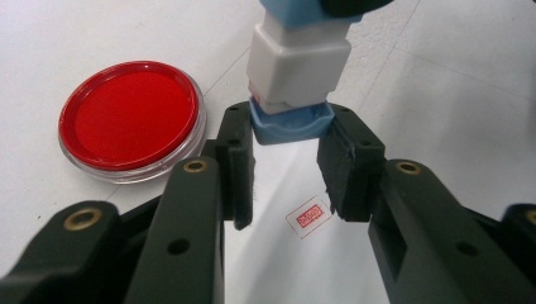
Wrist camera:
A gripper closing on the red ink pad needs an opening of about 0.077 m.
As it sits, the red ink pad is 0.016 m tall.
